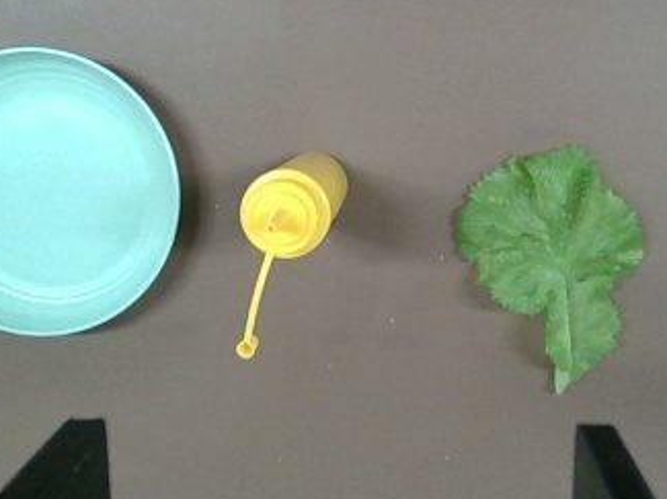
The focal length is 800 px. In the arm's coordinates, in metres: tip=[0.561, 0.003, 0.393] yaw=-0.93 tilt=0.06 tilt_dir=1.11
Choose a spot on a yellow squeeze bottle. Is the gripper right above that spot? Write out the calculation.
Yellow squeeze bottle: at (288, 202)
Going straight down, the gripper lands at: (396, 205)
Gap right in the image ≈ -0.052 m
Gap up in the image ≈ 0.021 m
Image right, in the arm's axes = (cos(yaw), sin(yaw)) = (cos(-0.93), sin(-0.93)) = (0.598, -0.802)
Image up, in the arm's axes = (-sin(yaw), cos(yaw)) = (0.802, 0.598)
Move = gap right · image right + gap up · image up = -0.052 · (0.598, -0.802) + 0.021 · (0.802, 0.598) = (-0.014, 0.054) m
Target = tip + move = (0.561, 0.003) + (-0.014, 0.054) = (0.547, 0.057) m
Distance to move = √((-0.014)² + 0.054²) = 0.056 m
Lined up (within 0.02 m)? 0.056 ≥ 0.02, so no
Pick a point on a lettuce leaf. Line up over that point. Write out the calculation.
Lettuce leaf: at (548, 237)
Going straight down, the gripper lands at: (396, 205)
Gap right in the image ≈ 0.105 m
Gap up in the image ≈ -0.022 m
Image right, in the arm's axes = (cos(yaw), sin(yaw)) = (cos(-0.93), sin(-0.93)) = (0.598, -0.802)
Image up, in the arm's axes = (-sin(yaw), cos(yaw)) = (0.802, 0.598)
Move = gap right · image right + gap up · image up = 0.105 · (0.598, -0.802) + (-0.022) · (0.802, 0.598) = (0.045, -0.097) m
Target = tip + move = (0.561, 0.003) + (0.045, -0.097) = (0.606, -0.094) m
Distance to move = √(0.045² + (-0.097)²) = 0.107 m
Already lined up (within 0.02 m)? 0.107 ≥ 0.02, so no
